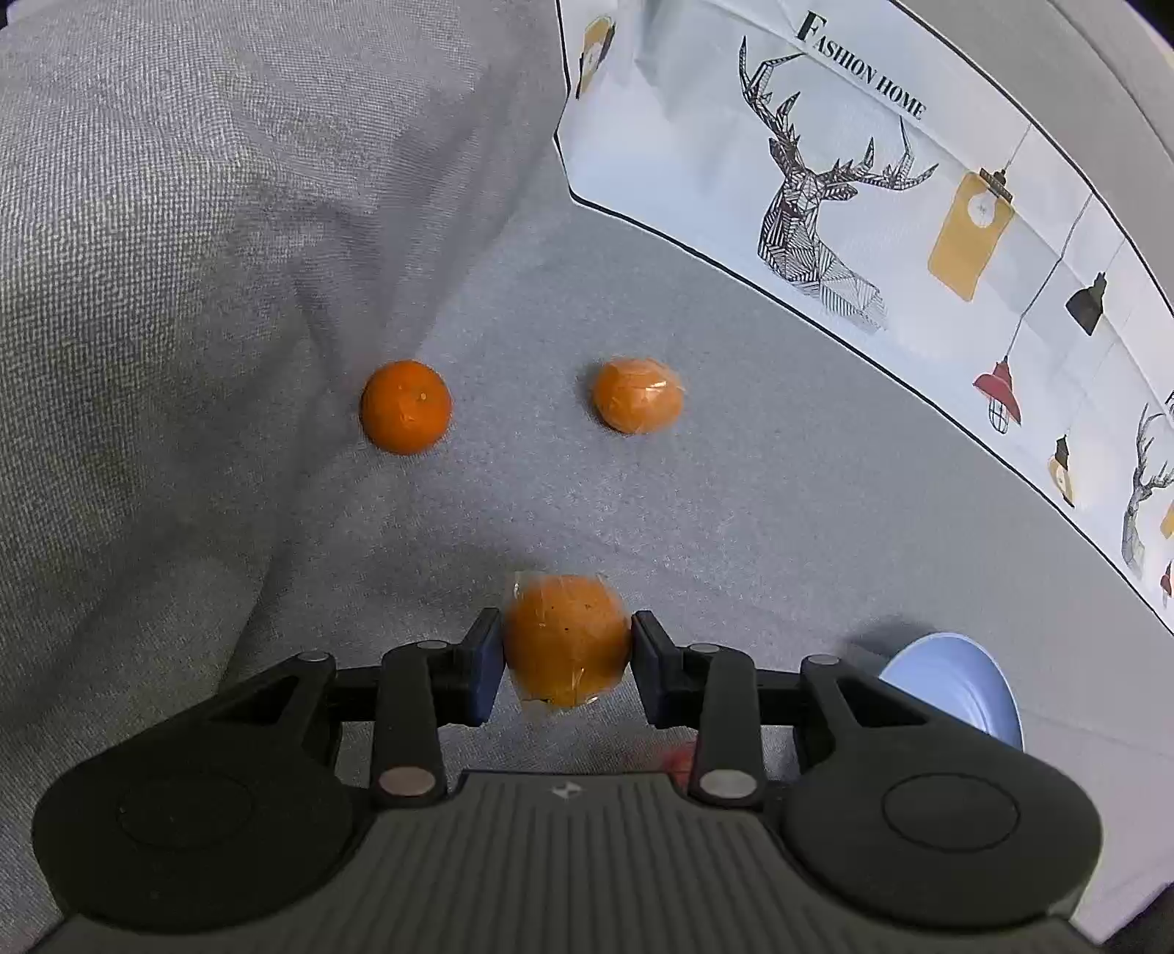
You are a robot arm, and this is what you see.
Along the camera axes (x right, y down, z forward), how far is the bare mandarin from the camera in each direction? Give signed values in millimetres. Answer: (-64, -33, 202)
